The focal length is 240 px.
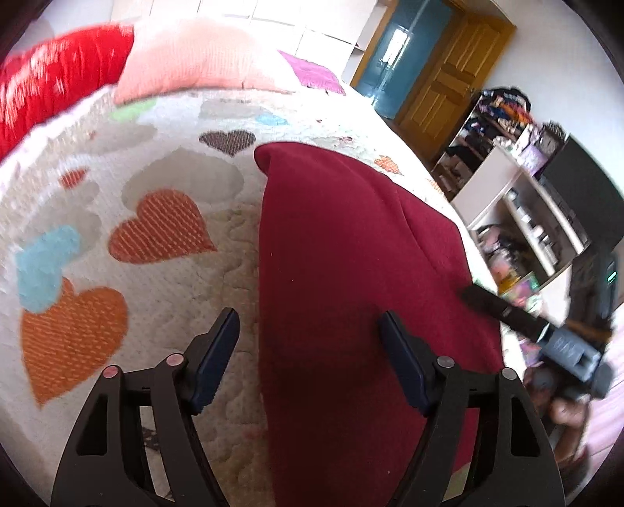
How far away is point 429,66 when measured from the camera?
201.5 cm

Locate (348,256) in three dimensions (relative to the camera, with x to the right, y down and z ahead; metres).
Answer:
(0.023, 0.000, 0.137)

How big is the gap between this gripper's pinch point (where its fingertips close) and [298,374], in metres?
0.034

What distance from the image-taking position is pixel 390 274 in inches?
5.44

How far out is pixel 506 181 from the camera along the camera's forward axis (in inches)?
40.81

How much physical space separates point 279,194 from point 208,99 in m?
0.341

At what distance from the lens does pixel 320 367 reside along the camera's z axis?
0.346 ft

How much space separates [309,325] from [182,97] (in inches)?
17.46

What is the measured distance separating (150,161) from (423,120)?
292.2cm

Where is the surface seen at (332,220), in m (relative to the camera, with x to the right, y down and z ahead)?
(0.015, -0.021, 0.148)

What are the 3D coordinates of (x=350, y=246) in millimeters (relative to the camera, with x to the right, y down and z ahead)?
(25, -5, 140)

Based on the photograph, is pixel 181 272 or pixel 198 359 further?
pixel 181 272

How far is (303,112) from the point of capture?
0.422 m

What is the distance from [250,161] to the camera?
269 mm

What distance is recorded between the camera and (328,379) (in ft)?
0.338

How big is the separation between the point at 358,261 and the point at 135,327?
0.489 ft

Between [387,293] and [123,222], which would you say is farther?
[123,222]

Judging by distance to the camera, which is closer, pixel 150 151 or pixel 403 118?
pixel 150 151

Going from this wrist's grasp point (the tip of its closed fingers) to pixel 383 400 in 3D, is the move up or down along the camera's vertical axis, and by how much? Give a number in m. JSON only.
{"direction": "down", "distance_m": 0.035}

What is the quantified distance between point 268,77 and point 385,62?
2881mm

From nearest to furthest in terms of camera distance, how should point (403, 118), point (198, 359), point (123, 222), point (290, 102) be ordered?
1. point (198, 359)
2. point (123, 222)
3. point (290, 102)
4. point (403, 118)

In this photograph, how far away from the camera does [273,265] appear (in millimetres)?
134

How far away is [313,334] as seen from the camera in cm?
11.3

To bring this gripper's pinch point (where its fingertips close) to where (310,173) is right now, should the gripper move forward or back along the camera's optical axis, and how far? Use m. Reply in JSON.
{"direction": "forward", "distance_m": 0.040}

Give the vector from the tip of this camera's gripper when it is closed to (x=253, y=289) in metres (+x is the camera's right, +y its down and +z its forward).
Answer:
(-0.040, -0.010, 0.041)

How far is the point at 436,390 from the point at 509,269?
1.494 metres

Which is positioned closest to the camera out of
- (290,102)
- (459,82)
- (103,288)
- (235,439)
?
(235,439)
